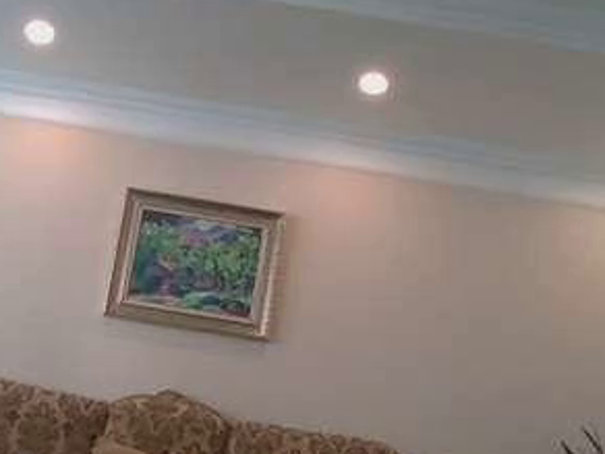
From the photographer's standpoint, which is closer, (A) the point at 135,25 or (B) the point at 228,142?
(A) the point at 135,25

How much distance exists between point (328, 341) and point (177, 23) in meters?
1.622

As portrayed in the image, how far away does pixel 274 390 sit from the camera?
381.0cm

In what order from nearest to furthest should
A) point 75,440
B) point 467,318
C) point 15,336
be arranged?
point 75,440 → point 15,336 → point 467,318

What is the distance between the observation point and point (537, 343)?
13.521ft

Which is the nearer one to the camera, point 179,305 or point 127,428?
point 127,428

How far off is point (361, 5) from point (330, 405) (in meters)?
1.784

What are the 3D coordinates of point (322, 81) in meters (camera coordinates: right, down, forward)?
(0.078, -0.666, 3.877)

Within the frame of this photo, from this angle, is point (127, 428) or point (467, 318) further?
point (467, 318)

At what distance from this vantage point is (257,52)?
3.679m

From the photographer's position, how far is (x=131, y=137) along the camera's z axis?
13.405 feet

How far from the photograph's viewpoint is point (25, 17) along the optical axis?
3.561m

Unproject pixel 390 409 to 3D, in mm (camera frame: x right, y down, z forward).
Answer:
(407, 865, 3880)

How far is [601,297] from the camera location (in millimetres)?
4261

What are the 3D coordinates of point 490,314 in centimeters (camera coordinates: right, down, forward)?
(90.1, 43.3, 412.6)

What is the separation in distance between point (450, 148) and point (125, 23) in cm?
177.2

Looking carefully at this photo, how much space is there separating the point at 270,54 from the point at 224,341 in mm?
1333

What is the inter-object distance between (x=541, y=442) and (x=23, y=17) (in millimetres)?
3096

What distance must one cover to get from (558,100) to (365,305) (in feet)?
4.134

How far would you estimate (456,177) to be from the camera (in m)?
4.330

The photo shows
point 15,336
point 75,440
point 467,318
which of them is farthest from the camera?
point 467,318

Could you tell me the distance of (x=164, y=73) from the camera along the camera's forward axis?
3933mm

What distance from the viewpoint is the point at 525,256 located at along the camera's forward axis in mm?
4259
